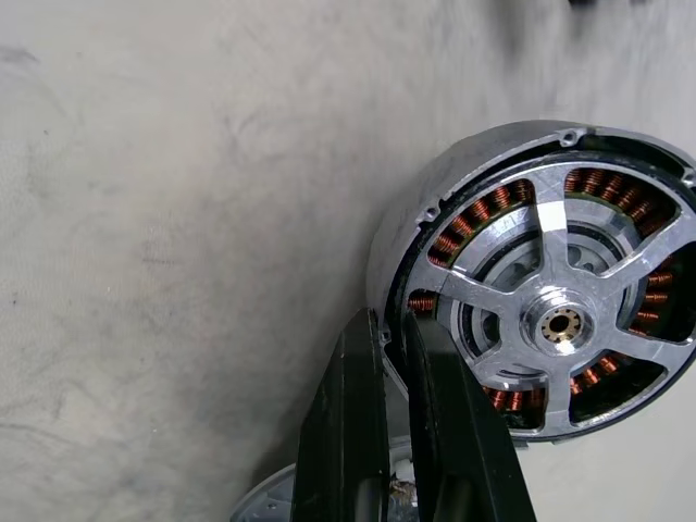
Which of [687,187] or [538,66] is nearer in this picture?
[687,187]

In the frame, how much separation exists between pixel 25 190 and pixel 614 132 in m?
0.129

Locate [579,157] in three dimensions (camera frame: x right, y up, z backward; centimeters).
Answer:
(4.7, 2.1, -8.5)

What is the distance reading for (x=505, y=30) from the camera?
0.156 metres

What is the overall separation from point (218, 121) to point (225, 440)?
0.092 meters

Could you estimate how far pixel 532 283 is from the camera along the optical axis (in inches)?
3.60

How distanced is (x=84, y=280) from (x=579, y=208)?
117mm

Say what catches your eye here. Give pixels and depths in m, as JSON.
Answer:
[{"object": "spoked rotor", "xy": [561, 324], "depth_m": 0.095}, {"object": "motor housing", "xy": [543, 276], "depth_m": 0.091}]

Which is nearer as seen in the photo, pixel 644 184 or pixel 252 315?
pixel 644 184

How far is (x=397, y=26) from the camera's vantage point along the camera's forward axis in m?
0.137

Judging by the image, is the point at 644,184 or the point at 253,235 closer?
the point at 644,184

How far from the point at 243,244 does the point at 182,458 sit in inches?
2.54

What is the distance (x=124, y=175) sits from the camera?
10.7 cm

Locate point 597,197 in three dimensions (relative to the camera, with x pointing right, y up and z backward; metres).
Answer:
(0.055, 0.014, -0.092)

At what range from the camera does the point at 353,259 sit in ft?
0.452

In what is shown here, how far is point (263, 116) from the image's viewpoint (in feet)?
0.396

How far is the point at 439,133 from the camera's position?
5.89 inches

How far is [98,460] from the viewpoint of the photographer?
0.368 feet
